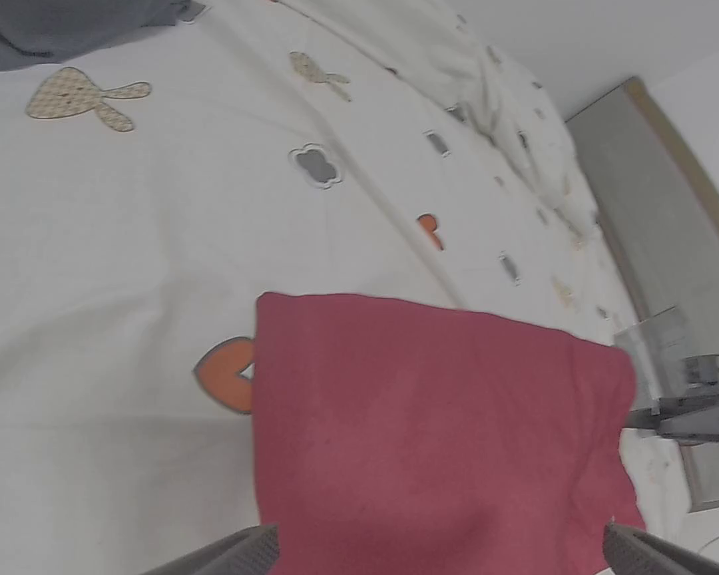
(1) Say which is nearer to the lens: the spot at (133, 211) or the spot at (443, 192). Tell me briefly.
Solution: Should be the spot at (133, 211).
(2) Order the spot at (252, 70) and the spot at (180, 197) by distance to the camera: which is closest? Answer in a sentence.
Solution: The nearer one is the spot at (180, 197).
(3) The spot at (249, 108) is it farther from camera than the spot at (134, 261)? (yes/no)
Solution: yes
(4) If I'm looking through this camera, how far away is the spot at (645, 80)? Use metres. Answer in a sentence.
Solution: Its depth is about 1.008m.
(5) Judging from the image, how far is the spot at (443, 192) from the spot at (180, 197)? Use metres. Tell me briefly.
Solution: Approximately 0.284m.
